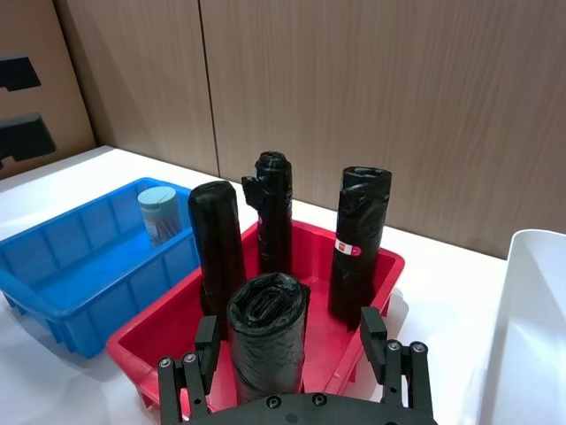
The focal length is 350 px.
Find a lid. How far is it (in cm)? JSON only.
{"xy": [157, 201], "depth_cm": 44.7}
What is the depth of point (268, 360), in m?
0.181
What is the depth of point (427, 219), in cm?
50.9
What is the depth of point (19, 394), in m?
0.313
